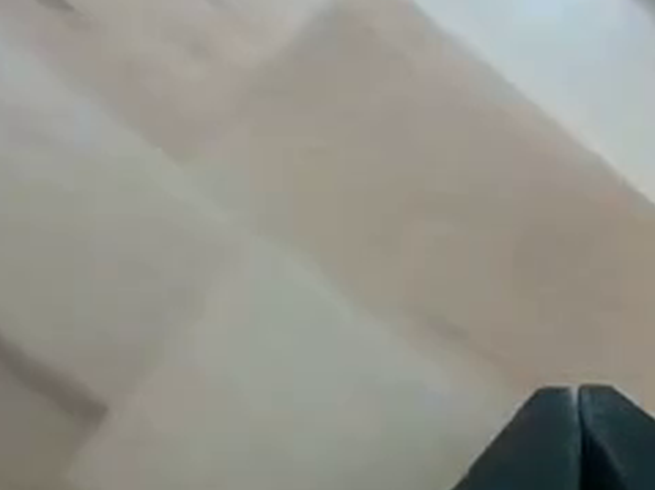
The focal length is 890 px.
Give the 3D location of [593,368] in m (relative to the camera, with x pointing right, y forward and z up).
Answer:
(0.039, 0.128, -0.018)

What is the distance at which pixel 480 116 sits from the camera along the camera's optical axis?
0.449 ft

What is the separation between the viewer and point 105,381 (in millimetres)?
116

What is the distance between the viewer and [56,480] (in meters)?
0.11

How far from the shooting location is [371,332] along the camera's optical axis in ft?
0.41

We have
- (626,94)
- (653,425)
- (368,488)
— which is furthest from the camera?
(626,94)

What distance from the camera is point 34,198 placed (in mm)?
121

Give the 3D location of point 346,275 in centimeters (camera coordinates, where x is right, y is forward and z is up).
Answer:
(0.3, 12.6, -0.4)

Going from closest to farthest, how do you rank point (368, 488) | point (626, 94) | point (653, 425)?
point (653, 425) → point (368, 488) → point (626, 94)

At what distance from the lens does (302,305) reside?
12.3 cm

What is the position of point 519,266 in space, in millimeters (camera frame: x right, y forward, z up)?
(28, 131, -3)

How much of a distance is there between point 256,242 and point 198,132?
0.056ft

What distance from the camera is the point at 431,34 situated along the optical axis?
5.48 inches

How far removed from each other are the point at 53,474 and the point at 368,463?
0.123 feet

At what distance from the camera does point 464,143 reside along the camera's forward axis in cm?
13.5

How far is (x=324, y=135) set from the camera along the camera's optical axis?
5.15 inches

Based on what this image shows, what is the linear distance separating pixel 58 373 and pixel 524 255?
0.07 m

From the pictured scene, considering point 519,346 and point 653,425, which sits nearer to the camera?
point 653,425

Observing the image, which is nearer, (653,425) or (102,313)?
(653,425)

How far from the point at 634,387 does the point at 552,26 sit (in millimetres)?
60

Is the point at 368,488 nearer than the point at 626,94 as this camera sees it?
Yes

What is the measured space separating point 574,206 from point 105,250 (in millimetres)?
67
